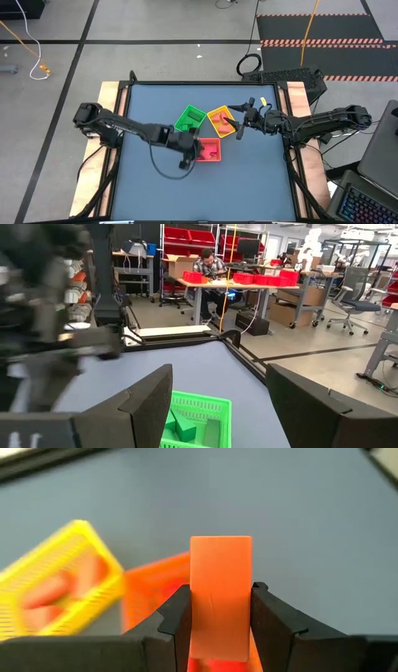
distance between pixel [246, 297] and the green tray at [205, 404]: 361 cm
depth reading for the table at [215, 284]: 244 cm
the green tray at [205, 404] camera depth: 38 cm
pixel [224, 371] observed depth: 56 cm
